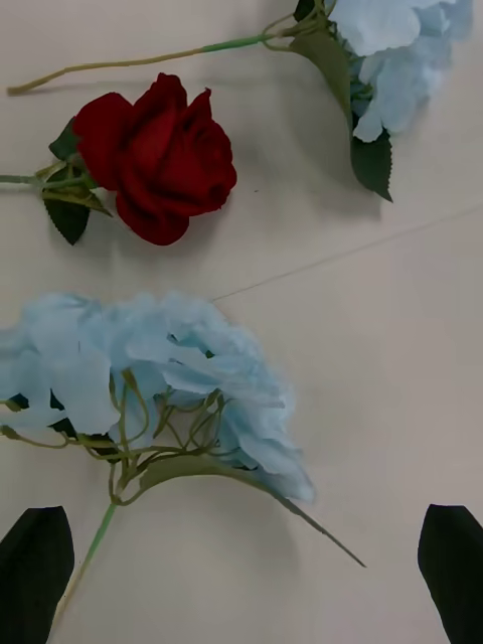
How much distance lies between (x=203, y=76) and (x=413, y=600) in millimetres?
365

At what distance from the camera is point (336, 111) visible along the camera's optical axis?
0.270 metres

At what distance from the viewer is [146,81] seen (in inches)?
11.41

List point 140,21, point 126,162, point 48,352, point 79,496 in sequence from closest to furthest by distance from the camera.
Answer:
1. point 48,352
2. point 126,162
3. point 79,496
4. point 140,21

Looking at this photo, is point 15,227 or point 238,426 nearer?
point 238,426

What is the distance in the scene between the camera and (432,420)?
0.773 ft

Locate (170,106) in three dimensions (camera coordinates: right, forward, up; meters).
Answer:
(-0.036, 0.215, 0.119)

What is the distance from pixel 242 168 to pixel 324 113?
0.069 meters

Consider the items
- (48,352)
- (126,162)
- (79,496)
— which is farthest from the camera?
(79,496)

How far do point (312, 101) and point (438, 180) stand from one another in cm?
10.1

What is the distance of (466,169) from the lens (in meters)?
0.255

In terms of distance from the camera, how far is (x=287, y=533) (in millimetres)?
236

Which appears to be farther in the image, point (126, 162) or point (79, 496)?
point (79, 496)

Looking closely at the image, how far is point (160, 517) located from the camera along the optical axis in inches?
9.65

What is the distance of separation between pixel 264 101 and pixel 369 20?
10.3 centimetres

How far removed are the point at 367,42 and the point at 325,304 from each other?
139 mm

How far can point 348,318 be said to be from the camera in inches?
9.82

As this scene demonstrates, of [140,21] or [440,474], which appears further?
[140,21]

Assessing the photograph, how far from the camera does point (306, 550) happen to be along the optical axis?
233 millimetres

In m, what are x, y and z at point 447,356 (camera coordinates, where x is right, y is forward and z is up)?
(0.128, 0.240, -0.020)

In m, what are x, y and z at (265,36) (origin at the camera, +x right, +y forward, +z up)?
(0.020, 0.279, 0.205)

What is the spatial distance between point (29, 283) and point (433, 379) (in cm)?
27.5

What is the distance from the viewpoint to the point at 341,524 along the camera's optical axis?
0.233 m
